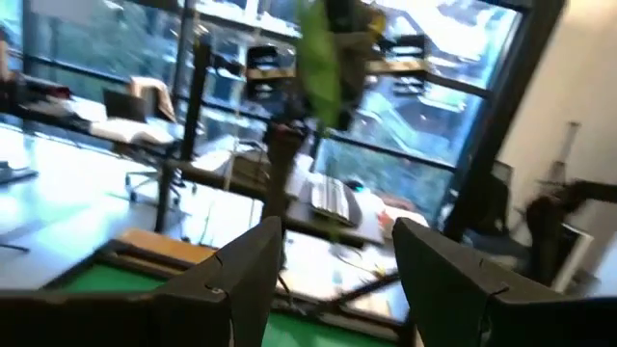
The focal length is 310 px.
**Question:** Depth to the surface at (462, 19), please. (Unit: meters) Just the number.
**Answer:** 3.09

**Question:** Depth to the surface at (600, 87), please. (Unit: meters) Just the number.
**Answer:** 2.80

**Question:** Depth to the surface at (439, 187), please. (Unit: meters) Just the number.
**Answer:** 3.68

**Question:** Depth to the surface at (161, 60), please. (Unit: meters) Just the number.
**Answer:** 3.24

**Question:** Depth to the surface at (250, 174), please. (Unit: meters) Just the number.
**Answer:** 1.10

**Question:** Depth to the surface at (264, 237), please. (Unit: meters) Just the number.
**Answer:** 0.08

